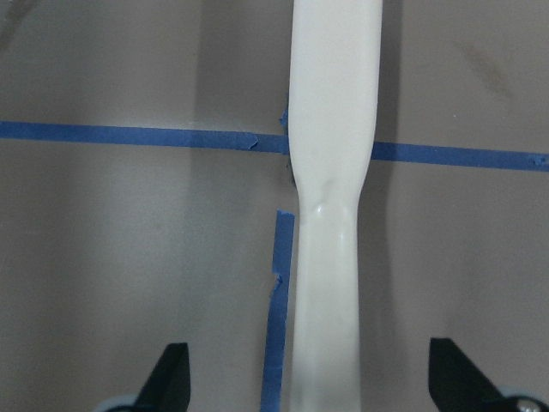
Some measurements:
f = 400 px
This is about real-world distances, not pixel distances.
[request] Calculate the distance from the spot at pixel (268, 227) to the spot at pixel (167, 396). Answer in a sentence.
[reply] As the crow flies, the spot at pixel (268, 227) to the spot at pixel (167, 396) is 11.3 centimeters.
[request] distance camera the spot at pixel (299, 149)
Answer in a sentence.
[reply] The distance from the camera to the spot at pixel (299, 149) is 16.8 centimeters.
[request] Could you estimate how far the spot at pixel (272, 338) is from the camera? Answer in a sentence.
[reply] The camera depth at the spot at pixel (272, 338) is 21.3 centimeters.
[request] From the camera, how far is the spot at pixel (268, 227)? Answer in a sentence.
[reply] In camera coordinates, the spot at pixel (268, 227) has a depth of 21.8 centimeters.
